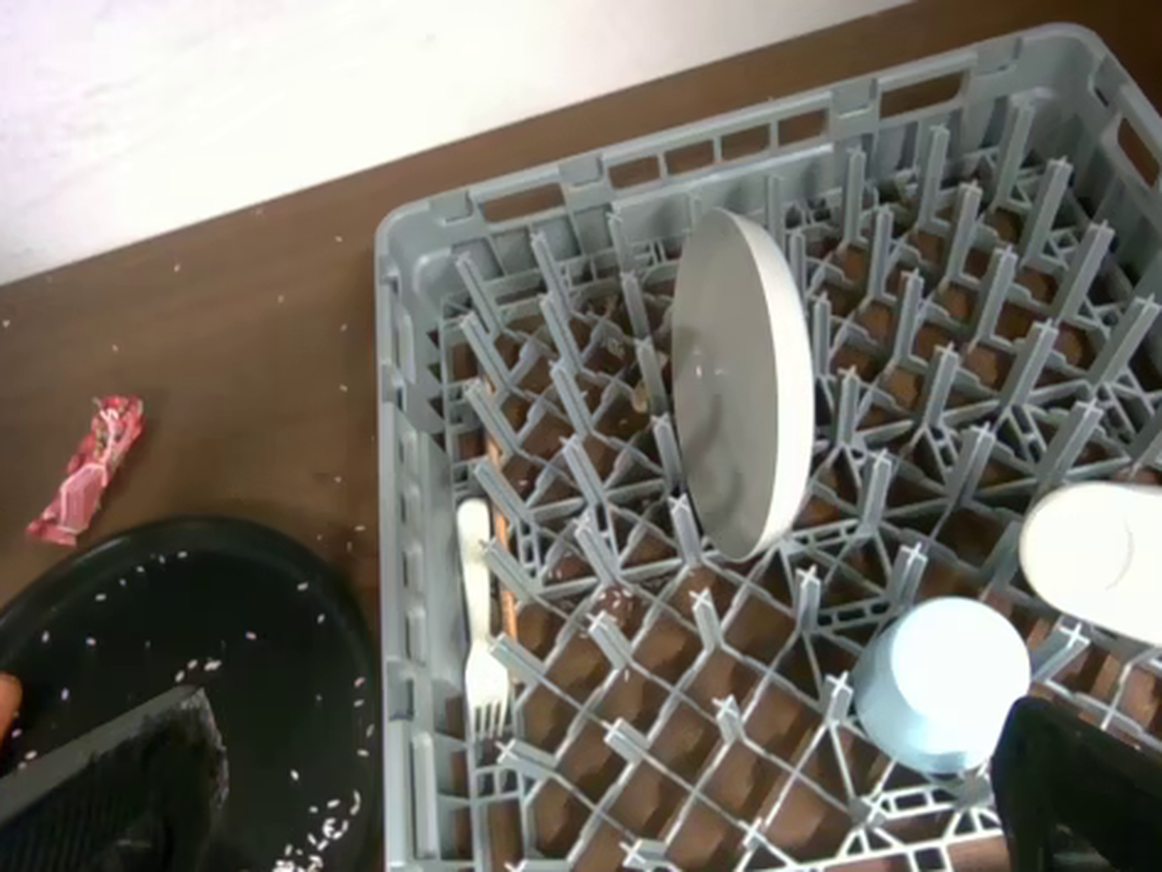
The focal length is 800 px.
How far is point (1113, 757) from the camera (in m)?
0.076
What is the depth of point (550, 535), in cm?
51.6
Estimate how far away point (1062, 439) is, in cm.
46.6
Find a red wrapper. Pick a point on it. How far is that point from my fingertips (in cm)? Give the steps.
Where the fingertips would meet: at (593, 734), depth ≈ 9.5 cm
Red wrapper: at (57, 525), depth ≈ 62.5 cm
Forward = object depth - fingertip depth = 62.5 - 9.5 = 53.0 cm
Right of the fingertips ≈ -42.4 cm
Down from the fingertips ≈ 3.2 cm
Total distance = sqrt(forward^2 + right^2 + down^2) = sqrt(53.0^2 + (-42.4)^2 + 3.2^2) = 67.9 cm
